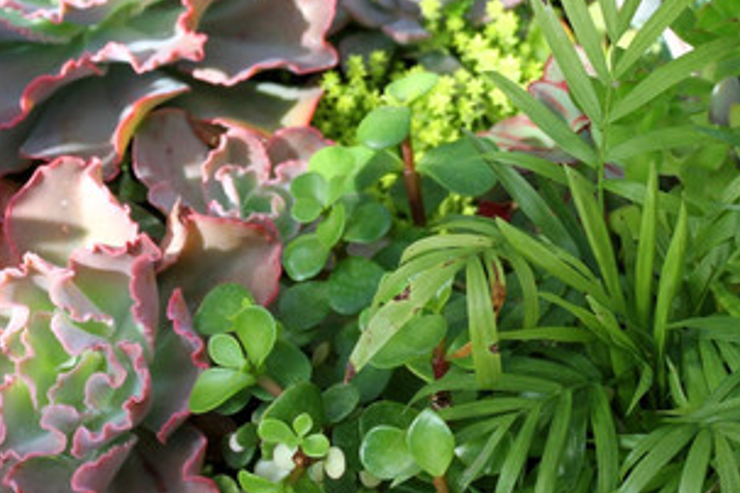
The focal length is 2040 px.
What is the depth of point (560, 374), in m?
0.647
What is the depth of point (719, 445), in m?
0.614
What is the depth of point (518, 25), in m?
0.808
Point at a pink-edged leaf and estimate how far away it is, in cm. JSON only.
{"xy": [98, 115], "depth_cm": 75.2}
